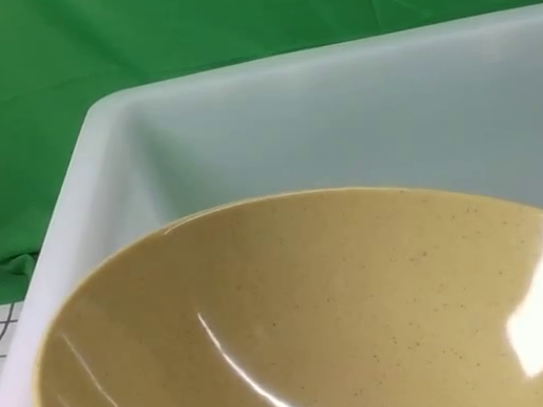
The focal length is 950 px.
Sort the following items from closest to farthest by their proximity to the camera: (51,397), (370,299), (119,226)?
1. (51,397)
2. (370,299)
3. (119,226)

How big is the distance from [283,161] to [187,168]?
2.46 inches

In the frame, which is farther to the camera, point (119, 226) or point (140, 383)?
point (119, 226)

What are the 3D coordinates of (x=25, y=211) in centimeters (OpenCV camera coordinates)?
(-17.7, 0.5, 68.8)

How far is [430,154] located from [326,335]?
10.86 inches

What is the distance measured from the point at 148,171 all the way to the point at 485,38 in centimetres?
22.7

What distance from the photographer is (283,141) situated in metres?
0.609

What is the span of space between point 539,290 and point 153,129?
0.316 meters

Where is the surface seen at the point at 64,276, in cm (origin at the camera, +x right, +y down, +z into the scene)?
(-9.3, 3.3, 42.9)

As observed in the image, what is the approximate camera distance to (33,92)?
25.22 inches

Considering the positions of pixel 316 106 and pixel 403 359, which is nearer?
pixel 403 359

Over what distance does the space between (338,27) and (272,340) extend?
12.07 inches

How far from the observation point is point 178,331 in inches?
13.41

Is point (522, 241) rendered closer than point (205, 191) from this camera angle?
Yes

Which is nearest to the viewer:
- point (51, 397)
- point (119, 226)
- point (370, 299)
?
point (51, 397)

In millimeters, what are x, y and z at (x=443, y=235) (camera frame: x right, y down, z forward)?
(67, 12, 371)

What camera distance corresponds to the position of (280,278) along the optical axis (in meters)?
0.368

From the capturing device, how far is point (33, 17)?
0.613m

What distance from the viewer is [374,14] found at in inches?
24.01

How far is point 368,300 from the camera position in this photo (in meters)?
0.371

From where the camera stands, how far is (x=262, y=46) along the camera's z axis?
621 millimetres

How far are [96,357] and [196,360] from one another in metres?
0.048

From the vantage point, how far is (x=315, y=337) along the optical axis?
1.197 ft
